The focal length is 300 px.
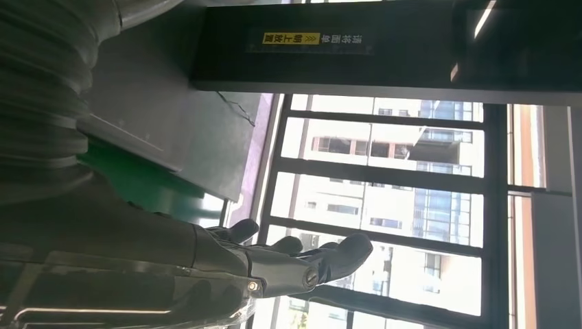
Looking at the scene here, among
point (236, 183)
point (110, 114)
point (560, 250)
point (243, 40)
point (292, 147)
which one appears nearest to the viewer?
point (110, 114)

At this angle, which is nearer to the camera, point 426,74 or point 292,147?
point 426,74

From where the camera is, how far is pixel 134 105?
38.1 cm

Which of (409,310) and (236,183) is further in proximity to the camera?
(409,310)

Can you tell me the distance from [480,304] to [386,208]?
97.3 centimetres

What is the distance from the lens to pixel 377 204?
2652 mm

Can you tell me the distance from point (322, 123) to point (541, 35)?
2.677 metres

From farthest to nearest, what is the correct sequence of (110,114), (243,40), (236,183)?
(236,183) → (243,40) → (110,114)

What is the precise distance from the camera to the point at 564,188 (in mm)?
2096

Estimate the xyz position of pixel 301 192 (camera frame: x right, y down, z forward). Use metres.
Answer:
(0.114, 0.230, 2.869)

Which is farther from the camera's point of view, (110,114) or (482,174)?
(482,174)

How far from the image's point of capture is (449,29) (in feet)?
1.344

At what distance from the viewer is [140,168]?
0.484 meters

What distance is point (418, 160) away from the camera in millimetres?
2653

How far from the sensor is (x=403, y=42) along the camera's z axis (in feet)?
1.382

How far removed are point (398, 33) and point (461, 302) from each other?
246.3cm

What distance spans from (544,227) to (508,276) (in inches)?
17.19

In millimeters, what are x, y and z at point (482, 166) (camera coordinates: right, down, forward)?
(1616, -14, 2464)

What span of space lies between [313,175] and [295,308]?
1208mm

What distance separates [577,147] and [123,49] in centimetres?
268.4

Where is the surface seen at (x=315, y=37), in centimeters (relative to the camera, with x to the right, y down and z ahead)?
(3.9, -20.2, 45.4)

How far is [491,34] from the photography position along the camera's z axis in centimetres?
39.6

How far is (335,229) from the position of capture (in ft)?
8.842
